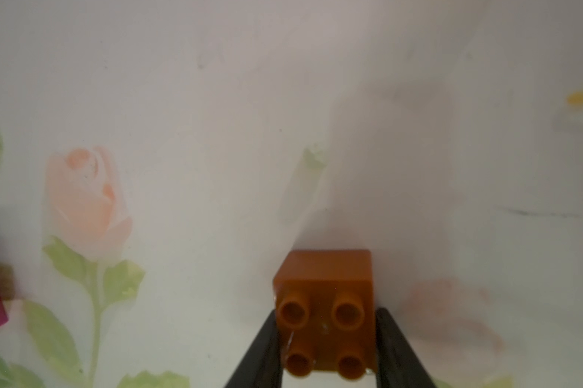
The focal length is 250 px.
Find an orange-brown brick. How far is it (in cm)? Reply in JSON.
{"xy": [321, 280], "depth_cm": 7.7}
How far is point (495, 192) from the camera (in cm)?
8.4
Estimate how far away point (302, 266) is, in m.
0.085
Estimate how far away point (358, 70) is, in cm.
8.5
